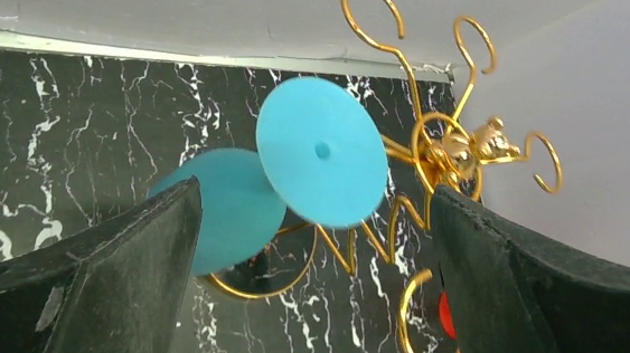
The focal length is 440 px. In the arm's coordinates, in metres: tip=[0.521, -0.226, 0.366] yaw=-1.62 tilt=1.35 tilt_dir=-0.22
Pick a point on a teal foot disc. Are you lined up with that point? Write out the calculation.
Teal foot disc: at (321, 151)
Spot straight below the gripper: (97, 278)
Gap right in the image ≈ 0.032 m
Gap up in the image ≈ 0.037 m
Image right, in the arm's axes = (cos(yaw), sin(yaw)) = (cos(-1.62), sin(-1.62)) = (-0.049, -0.999)
Image up, in the arm's axes = (-sin(yaw), cos(yaw)) = (0.999, -0.049)
Move = gap right * image right + gap up * image up = 0.032 * (-0.049, -0.999) + 0.037 * (0.999, -0.049) = (0.035, -0.034) m
New position = tip + move = (0.521, -0.226) + (0.035, -0.034) = (0.556, -0.260) m
Distance to move = sqrt(0.035^2 + (-0.034)^2) = 0.049 m
Lined up (within 0.02 m)? 0.049 >= 0.02, so no
